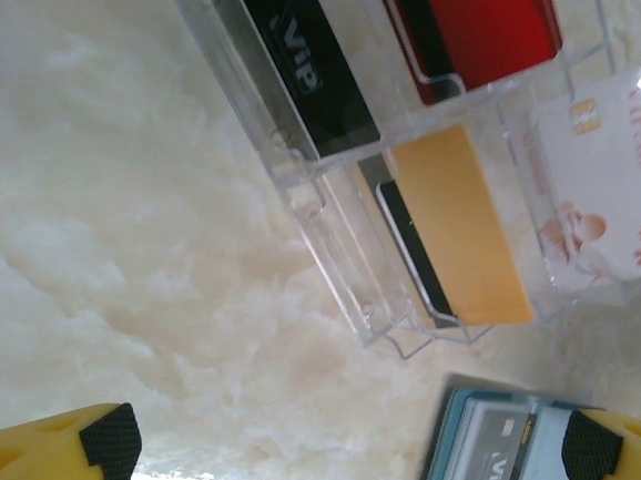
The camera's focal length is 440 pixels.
Q: find the forward offset of the dark VIP card at (299, 39) from the fingertips along the gripper's pointing direction
A) 11.8cm
B) 19.5cm
A: A)
Q: For a straight-on approach to the dark VIP card at (299, 39), what lateral and vertical repositioning does the gripper need first?
A) 2.0cm left, then 7.8cm down
B) 2.0cm left, then 7.8cm up
A: B)
